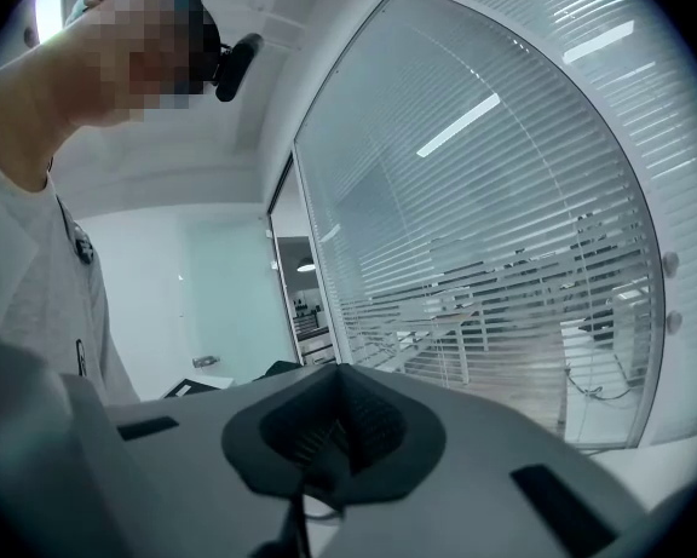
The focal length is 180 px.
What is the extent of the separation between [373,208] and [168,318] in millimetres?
1655

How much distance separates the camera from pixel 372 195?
59.9 cm

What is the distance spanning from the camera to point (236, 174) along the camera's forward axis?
1.67m

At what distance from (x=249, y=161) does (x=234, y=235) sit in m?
1.05

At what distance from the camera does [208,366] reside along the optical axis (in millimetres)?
1157

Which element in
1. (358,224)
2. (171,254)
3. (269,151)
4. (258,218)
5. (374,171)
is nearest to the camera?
(374,171)

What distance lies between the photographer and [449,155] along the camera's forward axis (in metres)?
0.37

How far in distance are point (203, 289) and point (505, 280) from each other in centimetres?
180.3

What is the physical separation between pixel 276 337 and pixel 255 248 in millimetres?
842

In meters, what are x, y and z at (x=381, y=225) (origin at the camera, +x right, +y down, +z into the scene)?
(0.111, -0.176, 0.591)

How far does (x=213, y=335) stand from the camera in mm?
1238

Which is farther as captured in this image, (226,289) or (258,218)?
(258,218)

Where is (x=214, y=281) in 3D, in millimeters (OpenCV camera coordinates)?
(-1132, 24, 1335)

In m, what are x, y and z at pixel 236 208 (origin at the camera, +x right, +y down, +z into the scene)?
(-1.100, -0.697, 1.561)

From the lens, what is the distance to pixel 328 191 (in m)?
0.80

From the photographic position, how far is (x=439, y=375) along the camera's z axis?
19.30 inches

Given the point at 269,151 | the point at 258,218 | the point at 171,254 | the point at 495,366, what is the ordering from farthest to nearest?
1. the point at 258,218
2. the point at 269,151
3. the point at 171,254
4. the point at 495,366

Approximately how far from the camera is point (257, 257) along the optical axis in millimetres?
1580

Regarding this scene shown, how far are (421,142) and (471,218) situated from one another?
0.25m

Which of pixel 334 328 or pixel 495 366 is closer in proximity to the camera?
pixel 495 366

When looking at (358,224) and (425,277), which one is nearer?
(425,277)

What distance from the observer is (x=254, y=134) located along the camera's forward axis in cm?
169.3

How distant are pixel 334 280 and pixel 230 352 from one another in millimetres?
1162
